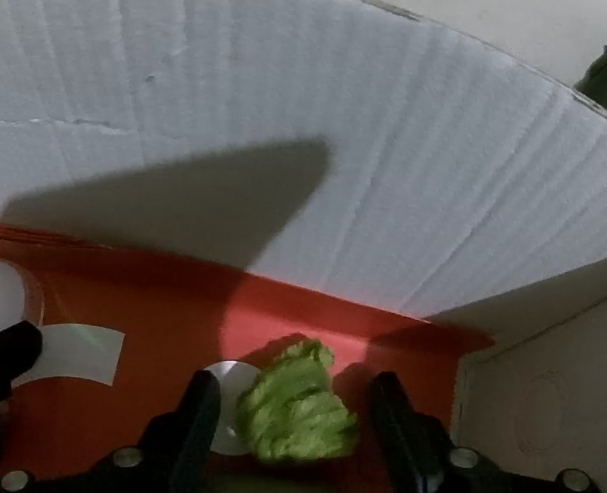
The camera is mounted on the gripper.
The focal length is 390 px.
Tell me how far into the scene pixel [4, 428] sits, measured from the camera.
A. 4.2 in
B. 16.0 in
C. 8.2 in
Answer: A
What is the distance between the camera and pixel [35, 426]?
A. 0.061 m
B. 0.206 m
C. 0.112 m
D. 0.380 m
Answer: C
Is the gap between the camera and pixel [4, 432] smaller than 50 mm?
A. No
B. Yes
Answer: A
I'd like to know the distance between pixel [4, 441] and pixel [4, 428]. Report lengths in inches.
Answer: 0.2 in.
